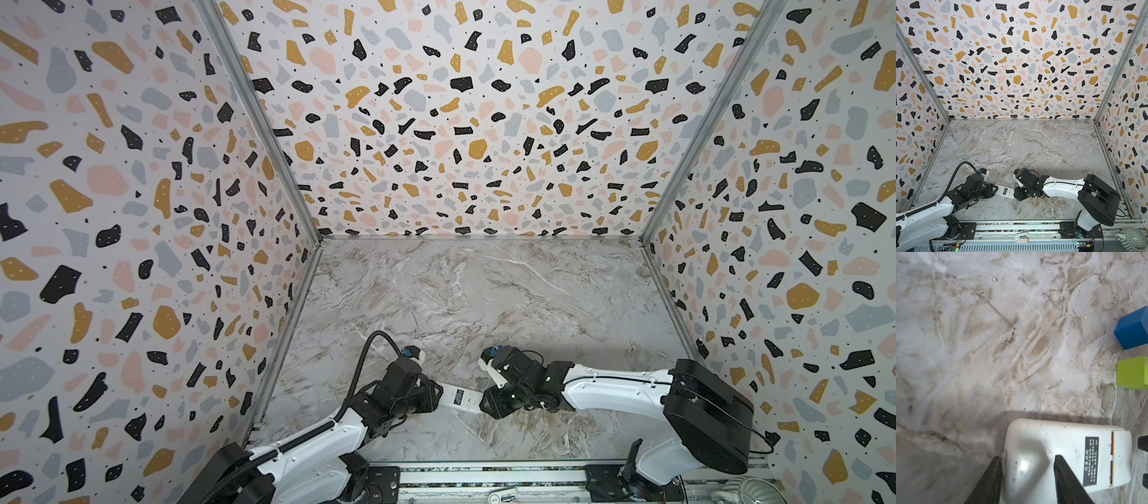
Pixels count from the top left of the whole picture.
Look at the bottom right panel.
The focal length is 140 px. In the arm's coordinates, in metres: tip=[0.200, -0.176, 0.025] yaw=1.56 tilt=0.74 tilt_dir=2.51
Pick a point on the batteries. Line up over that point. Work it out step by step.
Batteries: pixel (1112, 444)
Going straight down, the gripper lands at: (1026, 466)
Gap right in the image ≈ 0.092 m
Gap up in the image ≈ 0.002 m
Image right, in the arm's axes = (cos(yaw), sin(yaw)) = (cos(1.56), sin(1.56)) = (0.011, 1.000)
Image up, in the arm's axes = (-sin(yaw), cos(yaw)) = (-1.000, 0.011)
Move = gap right × image right + gap up × image up = 0.092 × (0.011, 1.000) + 0.002 × (-1.000, 0.011) = (-0.001, 0.092) m
Goal = tip + move = (0.200, -0.176) + (-0.001, 0.092) = (0.199, -0.084) m
Distance to move = √((-0.001)² + 0.092²) = 0.092 m
Lined up before moving (within 0.02 m)? 0.092 ≥ 0.02, so no
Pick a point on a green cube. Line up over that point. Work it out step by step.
Green cube: pixel (1136, 373)
Going straight down, the gripper lands at: (1026, 466)
Gap right in the image ≈ 0.135 m
Gap up in the image ≈ 0.069 m
Image right, in the arm's axes = (cos(yaw), sin(yaw)) = (cos(1.56), sin(1.56)) = (0.011, 1.000)
Image up, in the arm's axes = (-sin(yaw), cos(yaw)) = (-1.000, 0.011)
Move = gap right × image right + gap up × image up = 0.135 × (0.011, 1.000) + 0.069 × (-1.000, 0.011) = (-0.068, 0.136) m
Goal = tip + move = (0.200, -0.176) + (-0.068, 0.136) = (0.132, -0.040) m
Distance to move = √((-0.068)² + 0.136²) = 0.152 m
Lined up before moving (within 0.02 m)? 0.152 ≥ 0.02, so no
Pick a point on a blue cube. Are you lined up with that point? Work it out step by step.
Blue cube: pixel (1135, 327)
Going straight down, the gripper lands at: (1026, 466)
Gap right in the image ≈ 0.136 m
Gap up in the image ≈ 0.118 m
Image right, in the arm's axes = (cos(yaw), sin(yaw)) = (cos(1.56), sin(1.56)) = (0.011, 1.000)
Image up, in the arm's axes = (-sin(yaw), cos(yaw)) = (-1.000, 0.011)
Move = gap right × image right + gap up × image up = 0.136 × (0.011, 1.000) + 0.118 × (-1.000, 0.011) = (-0.117, 0.137) m
Goal = tip + move = (0.200, -0.176) + (-0.117, 0.137) = (0.083, -0.039) m
Distance to move = √((-0.117)² + 0.137²) = 0.180 m
Lined up (within 0.02 m)? 0.180 ≥ 0.02, so no
